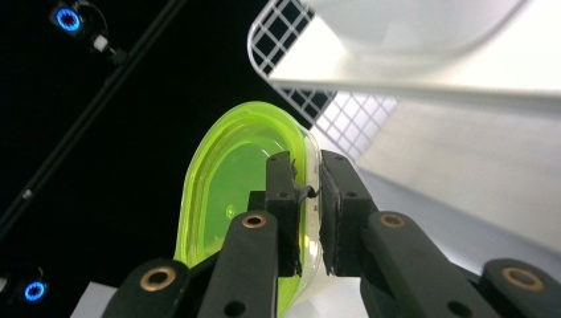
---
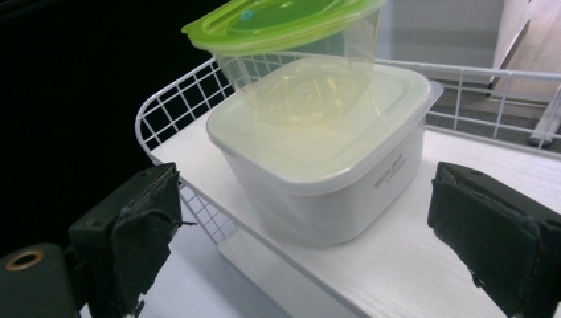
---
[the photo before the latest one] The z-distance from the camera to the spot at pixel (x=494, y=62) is 12.8 cm.
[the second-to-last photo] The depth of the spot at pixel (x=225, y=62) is 111.1 cm.
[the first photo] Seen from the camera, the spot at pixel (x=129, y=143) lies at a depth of 107.2 cm.
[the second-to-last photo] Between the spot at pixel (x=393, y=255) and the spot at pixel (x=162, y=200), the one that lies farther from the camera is the spot at pixel (x=162, y=200).
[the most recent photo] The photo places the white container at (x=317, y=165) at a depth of 13.9 cm.
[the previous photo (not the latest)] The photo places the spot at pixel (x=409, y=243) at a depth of 6.4 cm.
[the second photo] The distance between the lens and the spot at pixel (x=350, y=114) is 16.6 cm.
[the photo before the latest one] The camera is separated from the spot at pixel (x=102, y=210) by 111.1 cm.
